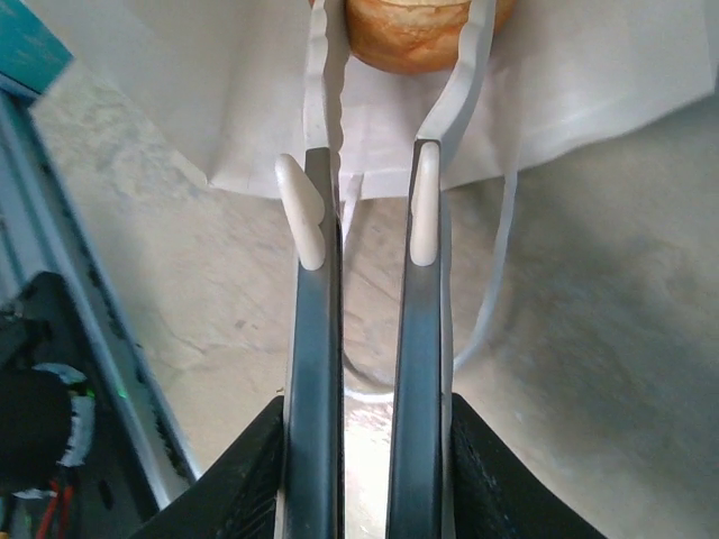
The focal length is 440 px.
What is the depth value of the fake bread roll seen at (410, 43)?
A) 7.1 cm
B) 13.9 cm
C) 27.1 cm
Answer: B
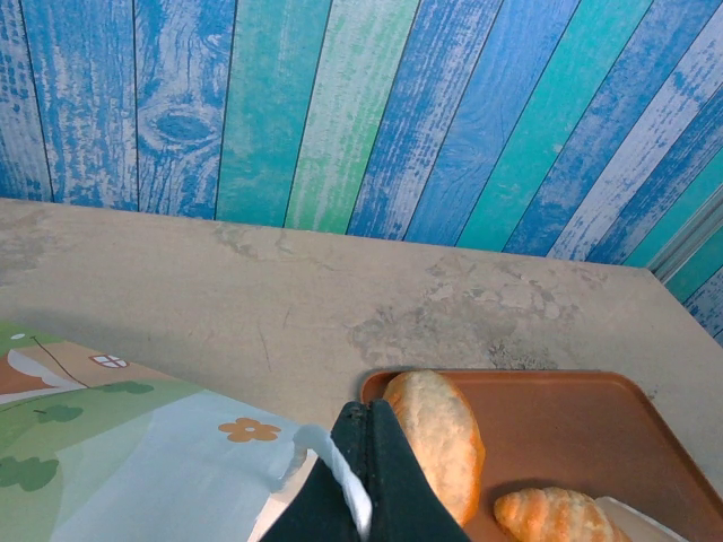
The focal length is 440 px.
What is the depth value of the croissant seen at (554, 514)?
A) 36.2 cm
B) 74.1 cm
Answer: A
